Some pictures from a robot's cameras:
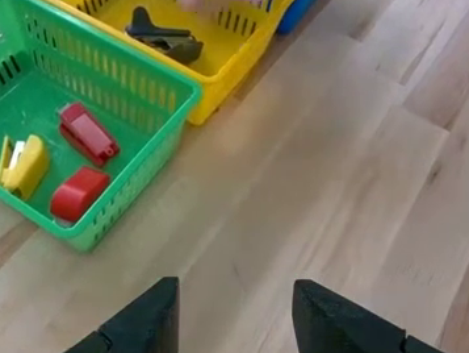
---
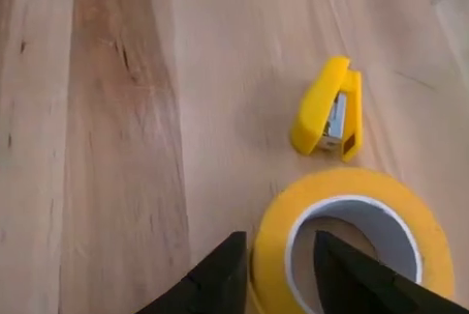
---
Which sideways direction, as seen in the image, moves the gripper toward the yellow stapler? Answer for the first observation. left
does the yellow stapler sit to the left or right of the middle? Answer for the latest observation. right
